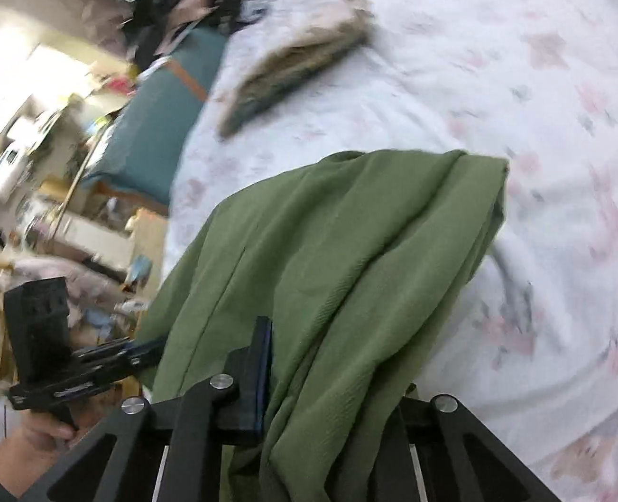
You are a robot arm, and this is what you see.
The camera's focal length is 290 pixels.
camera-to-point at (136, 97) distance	577 mm
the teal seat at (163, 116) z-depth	610 mm
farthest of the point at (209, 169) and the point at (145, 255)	the point at (145, 255)
